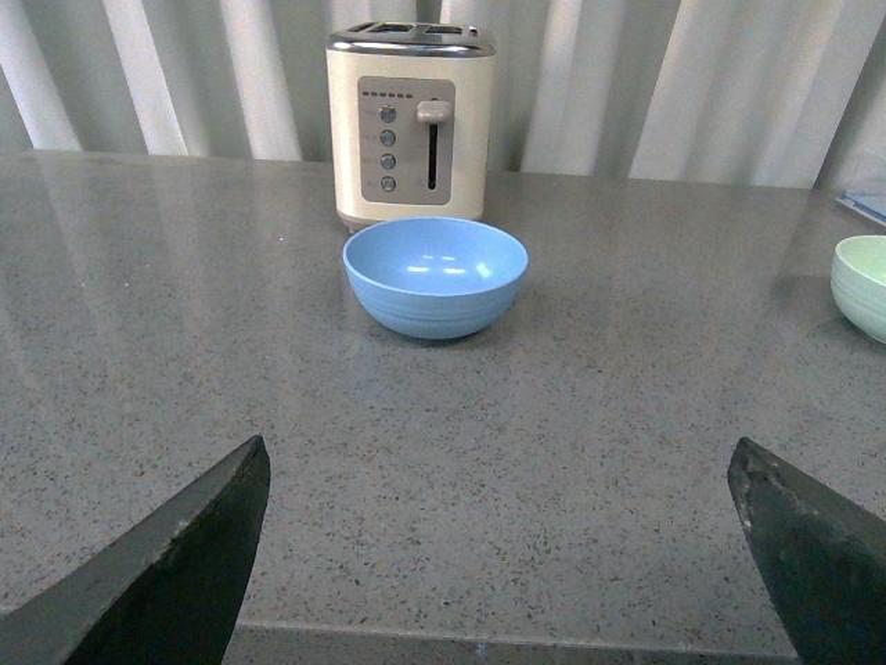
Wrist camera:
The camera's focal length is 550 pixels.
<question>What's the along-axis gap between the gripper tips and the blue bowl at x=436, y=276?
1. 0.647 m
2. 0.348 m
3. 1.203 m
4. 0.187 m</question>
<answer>2</answer>
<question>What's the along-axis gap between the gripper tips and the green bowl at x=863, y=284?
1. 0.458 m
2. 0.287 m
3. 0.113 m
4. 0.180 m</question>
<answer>2</answer>
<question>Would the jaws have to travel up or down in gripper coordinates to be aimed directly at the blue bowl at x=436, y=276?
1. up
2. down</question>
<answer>2</answer>
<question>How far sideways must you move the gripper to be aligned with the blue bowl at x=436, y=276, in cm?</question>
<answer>left 1.3 cm</answer>
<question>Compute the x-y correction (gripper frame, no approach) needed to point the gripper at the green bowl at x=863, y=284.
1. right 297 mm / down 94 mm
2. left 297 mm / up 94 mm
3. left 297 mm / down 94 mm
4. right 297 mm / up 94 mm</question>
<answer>1</answer>
